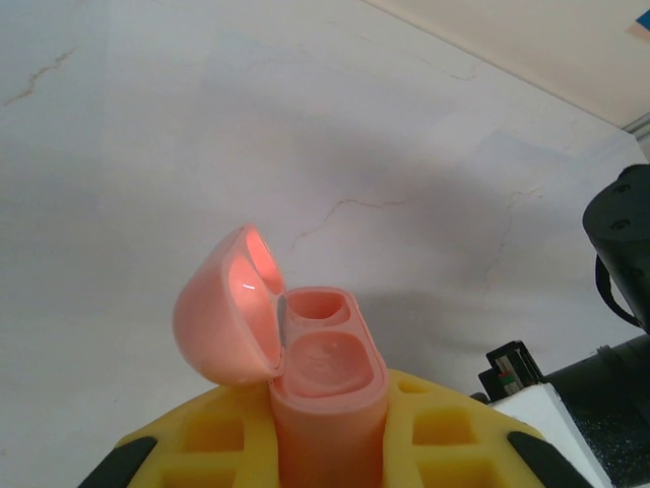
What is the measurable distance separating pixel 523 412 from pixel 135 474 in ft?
0.573

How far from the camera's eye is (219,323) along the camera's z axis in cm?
6.1

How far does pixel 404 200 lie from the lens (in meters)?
0.355

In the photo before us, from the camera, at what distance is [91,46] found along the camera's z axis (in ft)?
0.873

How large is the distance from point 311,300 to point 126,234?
16.9 cm

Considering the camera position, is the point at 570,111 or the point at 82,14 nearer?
the point at 82,14

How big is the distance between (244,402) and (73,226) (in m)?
0.190

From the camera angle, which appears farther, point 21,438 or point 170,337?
point 170,337

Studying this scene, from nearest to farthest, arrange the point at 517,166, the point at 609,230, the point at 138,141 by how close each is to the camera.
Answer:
1. the point at 609,230
2. the point at 138,141
3. the point at 517,166

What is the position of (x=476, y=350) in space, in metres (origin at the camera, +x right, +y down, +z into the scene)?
(0.122, 0.086, 0.321)

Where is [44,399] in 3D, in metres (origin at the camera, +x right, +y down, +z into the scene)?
(-0.127, 0.070, 0.178)

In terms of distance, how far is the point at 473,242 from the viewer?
378 millimetres

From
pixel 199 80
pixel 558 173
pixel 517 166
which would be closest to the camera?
pixel 199 80

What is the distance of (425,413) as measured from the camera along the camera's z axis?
68 mm

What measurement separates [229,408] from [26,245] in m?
0.188

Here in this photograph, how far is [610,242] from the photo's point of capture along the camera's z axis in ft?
0.496

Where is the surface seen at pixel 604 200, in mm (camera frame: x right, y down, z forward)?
(121, -18, 172)

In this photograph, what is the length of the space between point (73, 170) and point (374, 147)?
23.9 cm

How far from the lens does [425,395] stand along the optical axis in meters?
0.072

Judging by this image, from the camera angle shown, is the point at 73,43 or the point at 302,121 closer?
the point at 73,43

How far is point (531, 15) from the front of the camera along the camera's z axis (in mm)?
551

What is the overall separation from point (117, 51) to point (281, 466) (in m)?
0.301

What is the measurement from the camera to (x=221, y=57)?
321 millimetres
